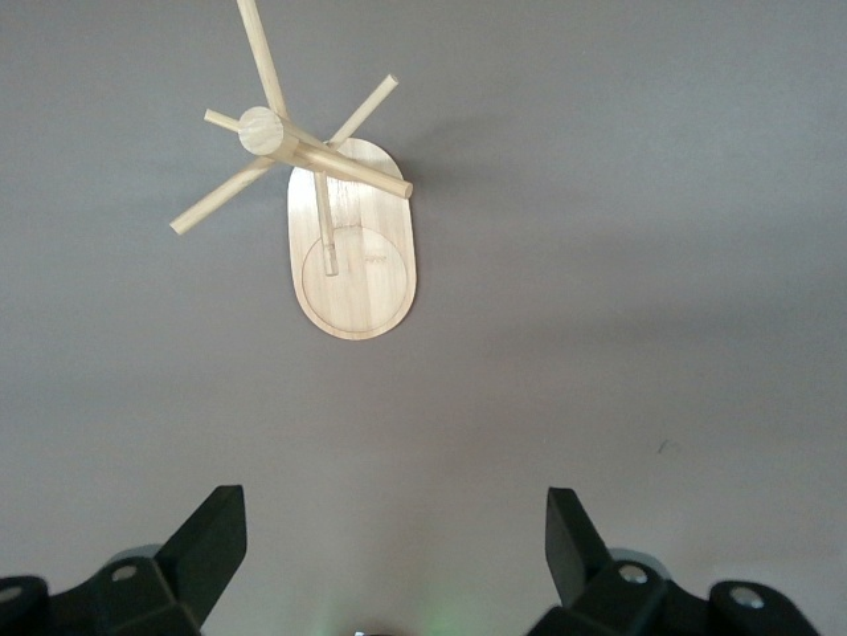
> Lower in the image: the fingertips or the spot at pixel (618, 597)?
the spot at pixel (618, 597)
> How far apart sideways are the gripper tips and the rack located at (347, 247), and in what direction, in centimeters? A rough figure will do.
left 8cm
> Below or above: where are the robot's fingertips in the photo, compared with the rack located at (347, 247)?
below
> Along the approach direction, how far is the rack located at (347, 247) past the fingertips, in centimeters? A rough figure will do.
41cm
